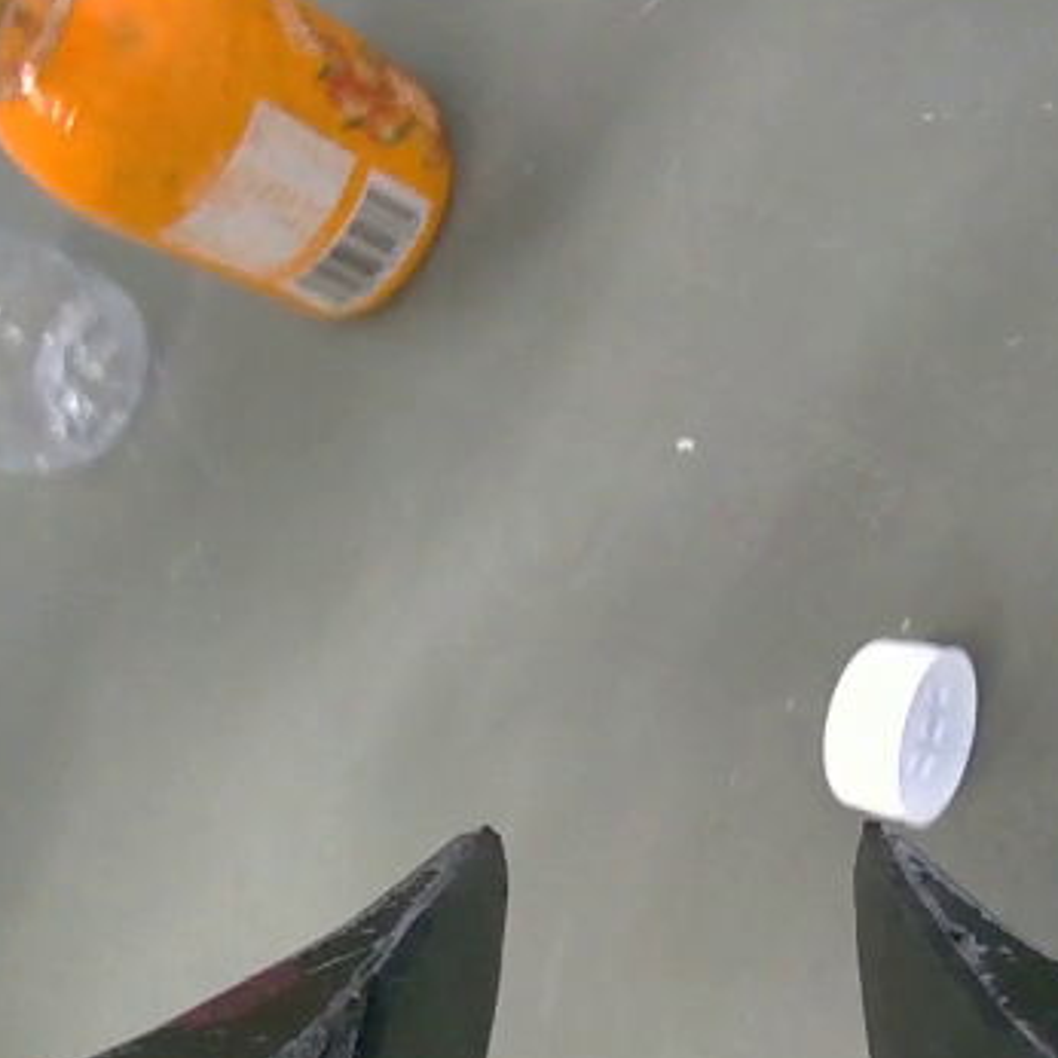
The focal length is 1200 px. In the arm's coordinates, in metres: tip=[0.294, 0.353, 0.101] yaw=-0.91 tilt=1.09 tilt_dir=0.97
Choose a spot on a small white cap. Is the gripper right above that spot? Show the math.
Small white cap: pixel (903, 701)
Where the gripper would land: (912, 859)
Gap right in the image ≈ 0.007 m
Gap up in the image ≈ 0.026 m
Image right, in the arm's axes = (cos(yaw), sin(yaw)) = (cos(-0.91), sin(-0.91)) = (0.614, -0.790)
Image up, in the arm's axes = (-sin(yaw), cos(yaw)) = (0.790, 0.614)
Move = gap right × image right + gap up × image up = 0.007 × (0.614, -0.790) + 0.026 × (0.790, 0.614) = (0.025, 0.010) m
New position = tip + move = (0.294, 0.353) + (0.025, 0.010) = (0.319, 0.363) m
Length of the move = √(0.025² + 0.010²) = 0.027 m
Lined up (within 0.02 m)? 0.027 ≥ 0.02, so no
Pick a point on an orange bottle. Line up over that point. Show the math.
Orange bottle: pixel (175, 93)
Where the gripper would land: (912, 859)
Gap right in the image ≈ -0.118 m
Gap up in the image ≈ 0.146 m
Image right, in the arm's axes = (cos(yaw), sin(yaw)) = (cos(-0.91), sin(-0.91)) = (0.614, -0.790)
Image up, in the arm's axes = (-sin(yaw), cos(yaw)) = (0.790, 0.614)
Move = gap right × image right + gap up × image up = -0.118 × (0.614, -0.790) + 0.146 × (0.790, 0.614) = (0.043, 0.183) m
New position = tip + move = (0.294, 0.353) + (0.043, 0.183) = (0.337, 0.536) m
Length of the move = √(0.043² + 0.183²) = 0.188 m
Lined up already (within 0.02 m)? 0.188 ≥ 0.02, so no
